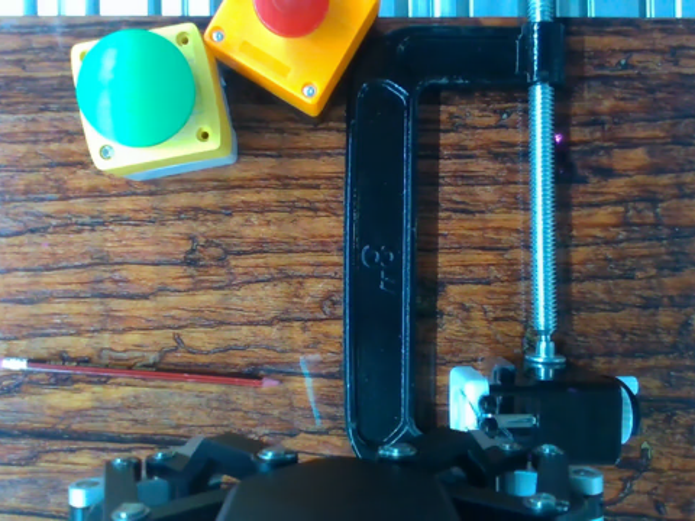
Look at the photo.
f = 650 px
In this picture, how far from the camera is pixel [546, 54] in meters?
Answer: Roughly 0.405 metres
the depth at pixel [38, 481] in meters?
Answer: Roughly 0.425 metres
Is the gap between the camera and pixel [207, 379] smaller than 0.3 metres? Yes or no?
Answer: No
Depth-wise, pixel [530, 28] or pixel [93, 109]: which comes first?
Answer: Pixel [93, 109]
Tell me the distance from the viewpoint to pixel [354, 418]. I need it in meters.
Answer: Roughly 0.419 metres
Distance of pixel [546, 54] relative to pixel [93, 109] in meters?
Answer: Roughly 0.267 metres
